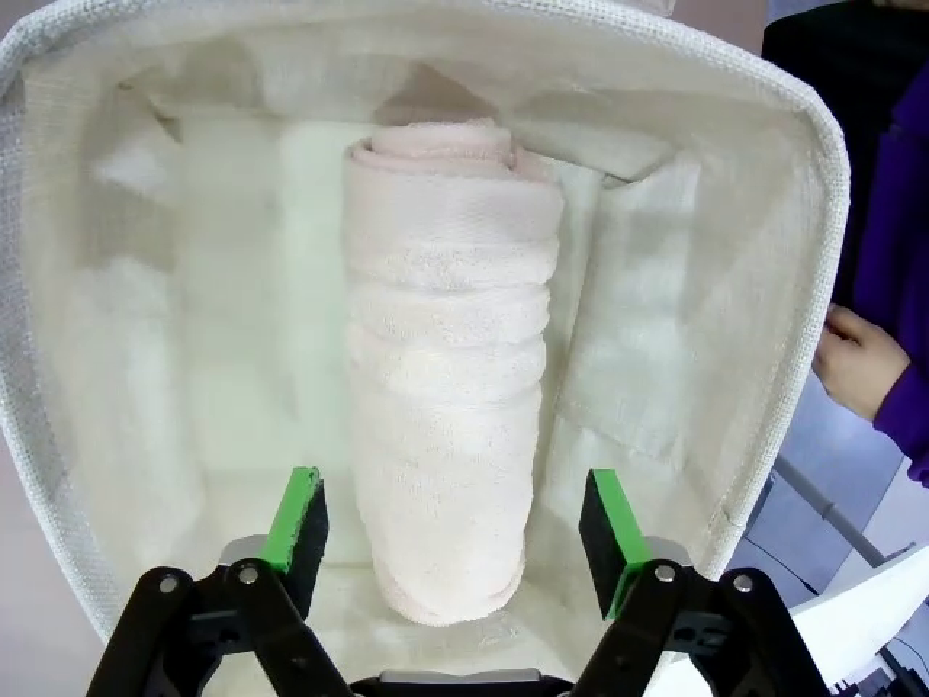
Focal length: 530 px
How far off is the pink towel from whoever took this picture?
=> 6.9 in, roughly.
Is the pink towel's width under 1.5 in?
=> no
